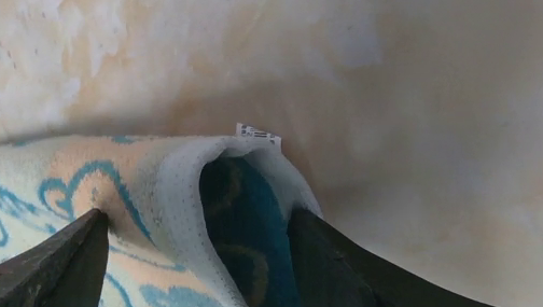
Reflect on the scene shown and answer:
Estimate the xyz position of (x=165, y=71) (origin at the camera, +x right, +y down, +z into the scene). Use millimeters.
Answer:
(-37, -28, 157)

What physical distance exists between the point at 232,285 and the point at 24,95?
0.133m

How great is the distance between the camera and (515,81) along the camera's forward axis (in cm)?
11.2

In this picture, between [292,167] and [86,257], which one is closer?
[86,257]

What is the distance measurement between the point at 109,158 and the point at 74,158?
2.2 centimetres

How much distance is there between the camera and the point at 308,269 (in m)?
0.127

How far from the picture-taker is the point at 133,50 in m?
0.160

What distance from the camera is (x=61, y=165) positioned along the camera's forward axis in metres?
0.171

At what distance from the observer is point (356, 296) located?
0.090 metres

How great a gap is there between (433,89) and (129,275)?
127 millimetres

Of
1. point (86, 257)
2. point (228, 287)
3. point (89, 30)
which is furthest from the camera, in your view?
point (89, 30)

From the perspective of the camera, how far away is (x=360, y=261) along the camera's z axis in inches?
3.99

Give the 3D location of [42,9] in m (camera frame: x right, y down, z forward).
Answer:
(-0.089, -0.056, 0.172)

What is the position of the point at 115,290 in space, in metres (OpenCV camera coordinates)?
(-0.065, 0.057, 0.186)

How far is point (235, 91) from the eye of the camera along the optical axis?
0.147 meters

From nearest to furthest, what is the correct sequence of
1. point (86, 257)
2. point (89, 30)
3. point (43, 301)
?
point (43, 301), point (86, 257), point (89, 30)

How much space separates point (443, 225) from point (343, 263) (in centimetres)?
4.7

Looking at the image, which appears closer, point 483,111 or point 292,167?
point 483,111

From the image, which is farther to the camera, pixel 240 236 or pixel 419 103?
pixel 240 236

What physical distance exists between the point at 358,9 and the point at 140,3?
2.85 inches

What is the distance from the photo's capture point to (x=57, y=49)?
17.7 centimetres

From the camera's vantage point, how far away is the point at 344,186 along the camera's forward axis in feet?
0.471

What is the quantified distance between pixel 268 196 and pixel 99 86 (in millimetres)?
81
